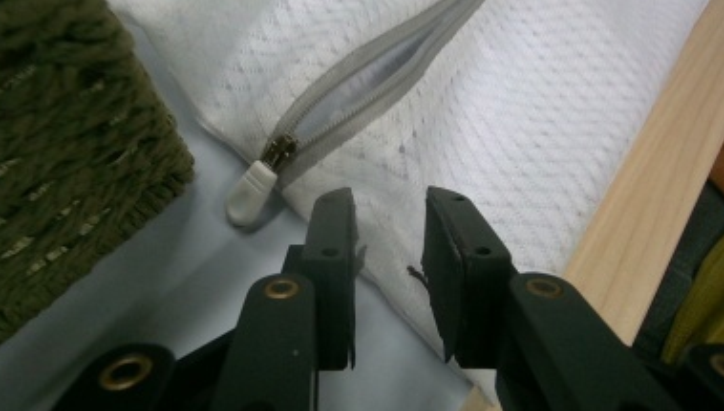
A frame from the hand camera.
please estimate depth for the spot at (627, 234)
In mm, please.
It's 162 millimeters away.
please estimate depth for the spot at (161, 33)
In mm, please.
It's 111 millimeters away.
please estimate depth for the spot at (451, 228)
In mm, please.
It's 84 millimeters away.
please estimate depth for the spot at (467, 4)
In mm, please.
It's 160 millimeters away.
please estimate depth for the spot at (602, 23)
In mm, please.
It's 166 millimeters away.
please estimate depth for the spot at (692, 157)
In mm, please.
It's 184 millimeters away.
